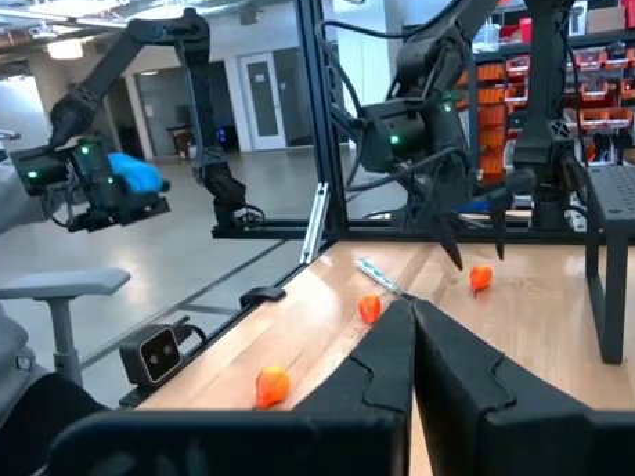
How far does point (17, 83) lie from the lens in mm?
4724

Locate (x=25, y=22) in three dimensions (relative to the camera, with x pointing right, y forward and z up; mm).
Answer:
(-2841, 4690, 2109)

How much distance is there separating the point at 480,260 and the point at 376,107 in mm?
282

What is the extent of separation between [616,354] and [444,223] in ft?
0.795

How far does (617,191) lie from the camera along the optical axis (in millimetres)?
400

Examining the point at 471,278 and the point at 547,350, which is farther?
the point at 471,278

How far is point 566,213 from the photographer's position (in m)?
0.646

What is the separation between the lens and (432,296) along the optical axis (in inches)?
21.72

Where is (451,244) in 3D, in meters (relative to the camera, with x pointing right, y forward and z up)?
(0.172, 0.558, -0.008)

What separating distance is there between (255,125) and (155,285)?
248.3 cm

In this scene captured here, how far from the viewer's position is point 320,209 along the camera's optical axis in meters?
0.769

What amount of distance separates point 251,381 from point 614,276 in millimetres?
342

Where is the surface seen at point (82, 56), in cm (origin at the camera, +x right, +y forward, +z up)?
(-240.5, 486.8, 187.5)

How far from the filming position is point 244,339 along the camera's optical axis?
1.717 ft

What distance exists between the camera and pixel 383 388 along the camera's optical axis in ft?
0.206

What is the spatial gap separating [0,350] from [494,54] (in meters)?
2.392

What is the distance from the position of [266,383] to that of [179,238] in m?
3.820

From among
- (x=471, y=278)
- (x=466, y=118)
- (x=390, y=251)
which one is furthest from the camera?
(x=466, y=118)

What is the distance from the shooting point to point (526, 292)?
526 mm

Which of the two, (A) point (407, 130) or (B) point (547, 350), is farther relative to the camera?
(A) point (407, 130)

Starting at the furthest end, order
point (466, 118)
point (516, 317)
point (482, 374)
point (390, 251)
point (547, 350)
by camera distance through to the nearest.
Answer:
point (466, 118) → point (390, 251) → point (516, 317) → point (547, 350) → point (482, 374)

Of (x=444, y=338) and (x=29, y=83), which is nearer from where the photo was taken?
(x=444, y=338)

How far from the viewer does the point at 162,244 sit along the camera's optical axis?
13.028 feet
